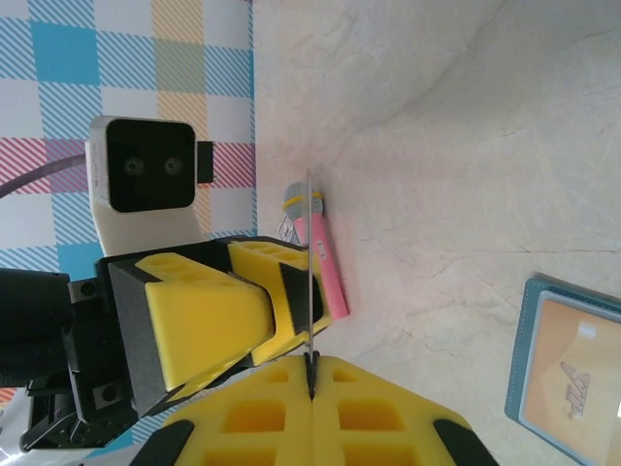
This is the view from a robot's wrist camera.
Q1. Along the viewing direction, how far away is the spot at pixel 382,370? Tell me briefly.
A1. The distance between the lens and the spot at pixel 382,370 is 412 millimetres.

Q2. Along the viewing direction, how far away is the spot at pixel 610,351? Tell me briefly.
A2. The distance between the lens and the spot at pixel 610,351 is 206 millimetres.

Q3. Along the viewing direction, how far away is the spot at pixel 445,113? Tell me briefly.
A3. The distance between the lens and the spot at pixel 445,113 is 305 millimetres.

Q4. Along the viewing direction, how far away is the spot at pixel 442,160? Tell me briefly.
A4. The distance between the lens and the spot at pixel 442,160 is 311 millimetres.

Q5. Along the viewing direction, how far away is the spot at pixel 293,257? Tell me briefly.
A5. The distance between the lens and the spot at pixel 293,257 is 157 millimetres.

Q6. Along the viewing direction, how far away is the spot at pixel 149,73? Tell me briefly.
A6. The distance between the lens and the spot at pixel 149,73 is 662 millimetres.

